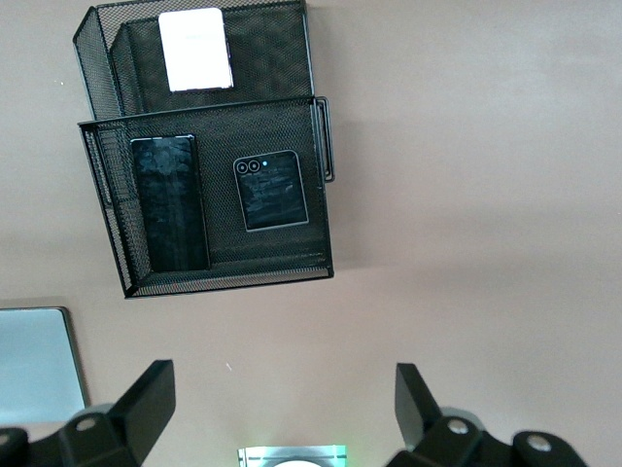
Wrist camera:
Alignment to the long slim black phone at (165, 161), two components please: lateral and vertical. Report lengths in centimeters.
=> 14.9 centimetres to the left and 11.1 centimetres up.
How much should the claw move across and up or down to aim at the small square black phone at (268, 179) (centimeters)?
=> Just 3.7 centimetres to the left and 9.1 centimetres up.
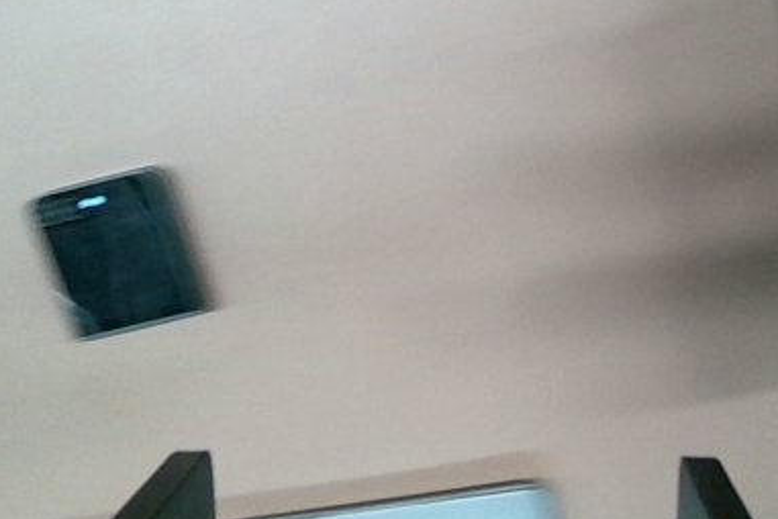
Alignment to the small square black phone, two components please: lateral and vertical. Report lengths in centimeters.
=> 19.9 centimetres to the left and 0.6 centimetres up.
